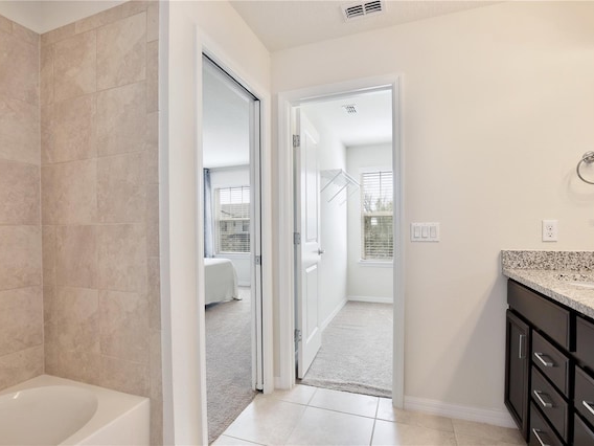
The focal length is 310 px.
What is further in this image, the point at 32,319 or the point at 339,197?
the point at 339,197

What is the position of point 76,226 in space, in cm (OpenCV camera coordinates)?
(-111, 2, 155)

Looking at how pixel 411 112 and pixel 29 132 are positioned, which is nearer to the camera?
pixel 29 132

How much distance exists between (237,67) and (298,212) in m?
1.07

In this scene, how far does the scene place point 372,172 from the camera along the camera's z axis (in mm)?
5045

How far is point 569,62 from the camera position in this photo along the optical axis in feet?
5.73

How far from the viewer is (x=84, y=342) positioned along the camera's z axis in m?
1.54

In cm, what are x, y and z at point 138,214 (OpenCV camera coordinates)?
(-73, -4, 141)

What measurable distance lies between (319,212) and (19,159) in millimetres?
2184

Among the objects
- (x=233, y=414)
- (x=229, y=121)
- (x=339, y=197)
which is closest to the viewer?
(x=233, y=414)

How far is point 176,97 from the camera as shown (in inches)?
53.7

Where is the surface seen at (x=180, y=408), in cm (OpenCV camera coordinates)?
(-52, 82, 136)

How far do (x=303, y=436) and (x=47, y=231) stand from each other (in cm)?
180

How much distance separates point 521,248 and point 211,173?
235 inches

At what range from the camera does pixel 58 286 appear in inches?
63.0

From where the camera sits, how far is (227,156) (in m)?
5.73

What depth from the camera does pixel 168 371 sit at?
133cm

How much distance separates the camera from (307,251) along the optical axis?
258cm

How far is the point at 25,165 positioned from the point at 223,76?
1.15 metres

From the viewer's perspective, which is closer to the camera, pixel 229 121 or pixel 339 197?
pixel 229 121

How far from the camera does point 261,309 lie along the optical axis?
2193mm

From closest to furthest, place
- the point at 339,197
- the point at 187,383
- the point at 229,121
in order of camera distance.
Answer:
the point at 187,383 → the point at 229,121 → the point at 339,197

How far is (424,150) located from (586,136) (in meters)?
0.82
